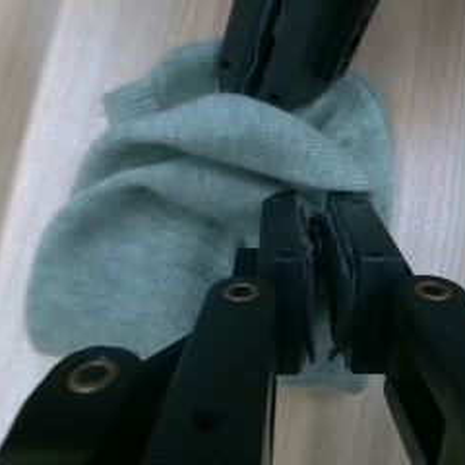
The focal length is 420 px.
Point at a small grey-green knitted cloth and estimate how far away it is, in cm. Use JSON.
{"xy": [198, 150], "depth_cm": 9.0}
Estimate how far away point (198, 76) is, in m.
0.116
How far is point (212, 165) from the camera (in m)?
0.094
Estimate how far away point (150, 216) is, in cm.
9.6
